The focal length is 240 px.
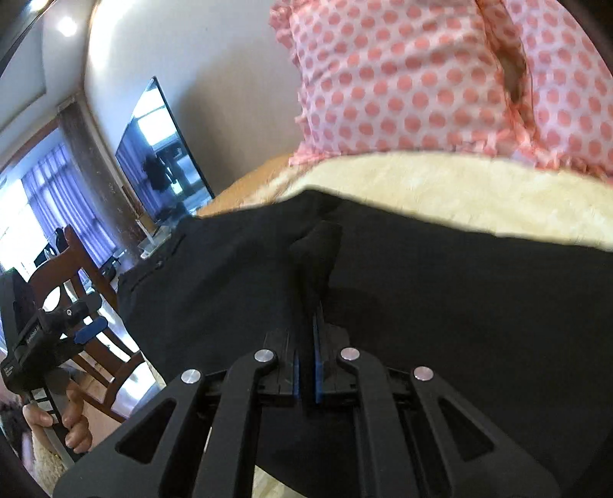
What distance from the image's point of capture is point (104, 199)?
2.203 metres

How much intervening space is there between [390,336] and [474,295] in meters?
0.064

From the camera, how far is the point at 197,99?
733 mm

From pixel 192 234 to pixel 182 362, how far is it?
228mm

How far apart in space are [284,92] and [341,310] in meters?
0.633

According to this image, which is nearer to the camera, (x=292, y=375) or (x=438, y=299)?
(x=292, y=375)

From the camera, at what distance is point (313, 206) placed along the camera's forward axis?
0.263 meters

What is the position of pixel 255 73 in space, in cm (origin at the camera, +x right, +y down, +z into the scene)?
(-14.9, -52.5, 55.0)

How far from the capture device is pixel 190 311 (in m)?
0.216

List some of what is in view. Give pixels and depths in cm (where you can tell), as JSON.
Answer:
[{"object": "wooden chair", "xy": [84, 268]}, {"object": "wall TV", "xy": [161, 152], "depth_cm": 82.7}, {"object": "pants", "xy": [459, 307], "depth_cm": 12.5}]

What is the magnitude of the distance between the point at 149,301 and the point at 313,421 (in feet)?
0.832

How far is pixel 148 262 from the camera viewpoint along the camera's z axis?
0.332 meters

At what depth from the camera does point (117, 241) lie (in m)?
2.837

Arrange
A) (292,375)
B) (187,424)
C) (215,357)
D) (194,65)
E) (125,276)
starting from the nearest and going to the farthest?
(187,424) → (292,375) → (215,357) → (125,276) → (194,65)

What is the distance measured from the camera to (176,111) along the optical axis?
84.1 cm

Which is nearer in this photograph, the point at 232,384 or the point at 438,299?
the point at 232,384

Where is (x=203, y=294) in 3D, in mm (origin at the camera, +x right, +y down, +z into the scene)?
(-108, 47, 231)

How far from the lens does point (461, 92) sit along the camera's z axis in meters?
0.243
